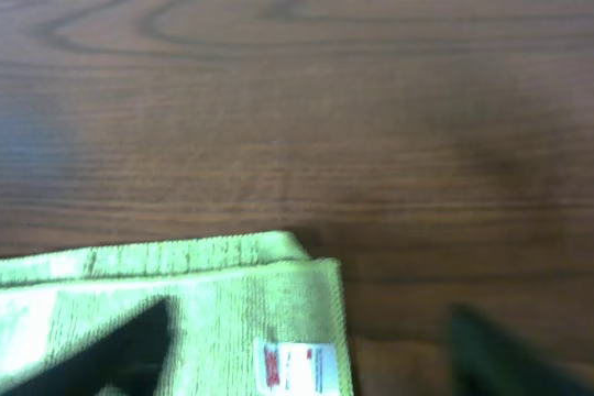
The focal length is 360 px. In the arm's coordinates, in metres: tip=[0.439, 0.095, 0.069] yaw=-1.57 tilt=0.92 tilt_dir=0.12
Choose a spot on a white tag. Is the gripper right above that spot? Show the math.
White tag: pixel (301, 369)
Spot straight below the gripper: (334, 349)
Gap right in the image ≈ -0.015 m
Gap up in the image ≈ -0.008 m
Image right, in the arm's axes = (cos(yaw), sin(yaw)) = (cos(-1.57), sin(-1.57)) = (0.001, -1.000)
Image up, in the arm's axes = (-sin(yaw), cos(yaw)) = (1.000, 0.001)
Move = gap right · image right + gap up · image up = -0.015 · (0.001, -1.000) + (-0.008) · (1.000, 0.001) = (-0.008, 0.015) m
New position = tip + move = (0.439, 0.095) + (-0.008, 0.015) = (0.431, 0.110) m
Distance to move = √((-0.008)² + 0.015²) = 0.017 m
Lined up (within 0.02 m)? 0.017 < 0.02, so yes
